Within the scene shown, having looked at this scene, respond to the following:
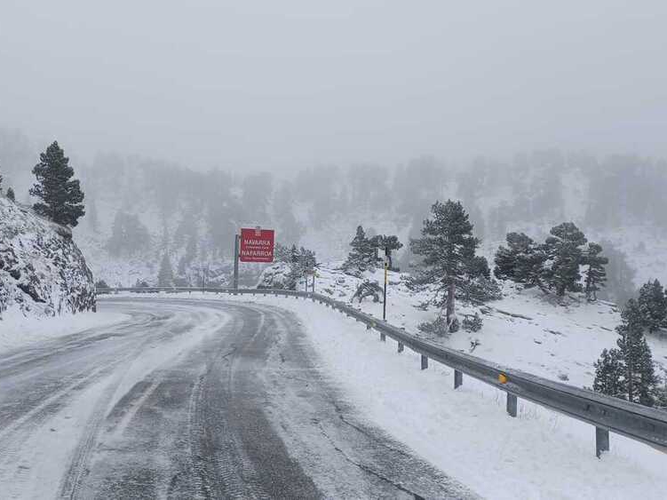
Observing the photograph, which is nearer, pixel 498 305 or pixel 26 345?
pixel 26 345

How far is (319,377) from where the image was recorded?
937cm

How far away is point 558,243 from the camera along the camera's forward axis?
53.6 meters

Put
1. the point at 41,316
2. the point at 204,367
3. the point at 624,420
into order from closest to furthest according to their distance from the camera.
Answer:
the point at 624,420 → the point at 204,367 → the point at 41,316

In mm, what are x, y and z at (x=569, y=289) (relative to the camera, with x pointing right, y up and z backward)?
(27706, -4596, -54070)

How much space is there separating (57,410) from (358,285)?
4097 cm

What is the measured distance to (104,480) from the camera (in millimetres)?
4061

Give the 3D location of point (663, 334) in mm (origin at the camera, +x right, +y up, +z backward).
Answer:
(35724, -9142, -50210)

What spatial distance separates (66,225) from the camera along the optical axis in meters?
32.4

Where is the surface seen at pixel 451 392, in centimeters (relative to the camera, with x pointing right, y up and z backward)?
(215, -259, -831)

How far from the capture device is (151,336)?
15308 millimetres

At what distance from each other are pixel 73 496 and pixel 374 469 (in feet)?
9.14

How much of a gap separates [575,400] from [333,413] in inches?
127

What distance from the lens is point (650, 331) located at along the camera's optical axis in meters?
50.3

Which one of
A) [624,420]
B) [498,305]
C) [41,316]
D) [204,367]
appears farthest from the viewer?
[498,305]

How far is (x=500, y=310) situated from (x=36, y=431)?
48.4m

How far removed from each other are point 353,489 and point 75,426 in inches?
145

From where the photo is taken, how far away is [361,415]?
6734 millimetres

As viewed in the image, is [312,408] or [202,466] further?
[312,408]

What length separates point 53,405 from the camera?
650 cm

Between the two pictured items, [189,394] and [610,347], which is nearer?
[189,394]

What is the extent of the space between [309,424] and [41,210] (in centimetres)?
3339

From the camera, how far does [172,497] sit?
3.76 m
